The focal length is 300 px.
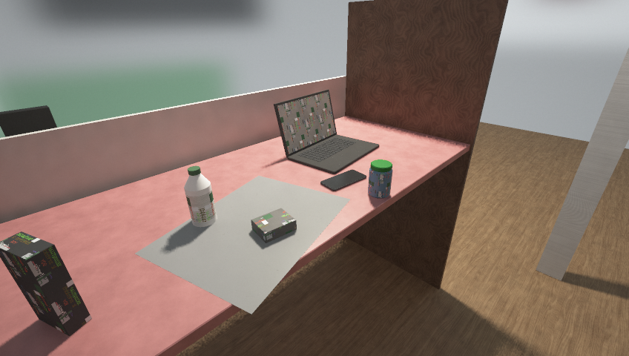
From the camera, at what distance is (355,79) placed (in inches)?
63.96

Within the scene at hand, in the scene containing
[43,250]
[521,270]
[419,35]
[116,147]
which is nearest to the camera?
[43,250]

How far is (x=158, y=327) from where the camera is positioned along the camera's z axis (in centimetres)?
53.5

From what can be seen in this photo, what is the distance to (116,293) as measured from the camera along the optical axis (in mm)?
605

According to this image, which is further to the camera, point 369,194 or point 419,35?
point 419,35

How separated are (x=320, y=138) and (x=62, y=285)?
3.294 feet

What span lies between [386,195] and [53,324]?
798 mm

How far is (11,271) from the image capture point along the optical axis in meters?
0.50

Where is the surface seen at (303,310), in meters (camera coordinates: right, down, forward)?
(-0.056, 0.694, 1.584)

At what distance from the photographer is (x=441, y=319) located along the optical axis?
5.000 ft

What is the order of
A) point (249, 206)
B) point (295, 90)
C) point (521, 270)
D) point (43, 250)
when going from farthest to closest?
point (521, 270) → point (295, 90) → point (249, 206) → point (43, 250)

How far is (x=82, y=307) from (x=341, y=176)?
0.74 m

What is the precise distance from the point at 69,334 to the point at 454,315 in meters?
1.59

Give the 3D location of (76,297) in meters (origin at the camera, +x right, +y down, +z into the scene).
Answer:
(-0.410, 0.206, 0.521)

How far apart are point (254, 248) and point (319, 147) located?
642 millimetres

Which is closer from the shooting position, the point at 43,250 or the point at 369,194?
the point at 43,250

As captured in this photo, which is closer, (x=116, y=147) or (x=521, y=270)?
(x=116, y=147)

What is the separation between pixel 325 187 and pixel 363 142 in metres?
0.43

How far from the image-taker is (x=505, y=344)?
1.40 m

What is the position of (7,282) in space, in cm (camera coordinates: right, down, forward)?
(-64.7, 21.9, 63.7)

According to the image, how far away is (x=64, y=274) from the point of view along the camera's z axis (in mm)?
496

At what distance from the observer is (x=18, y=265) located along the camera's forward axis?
1.533ft

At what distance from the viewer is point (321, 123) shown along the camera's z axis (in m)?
1.33
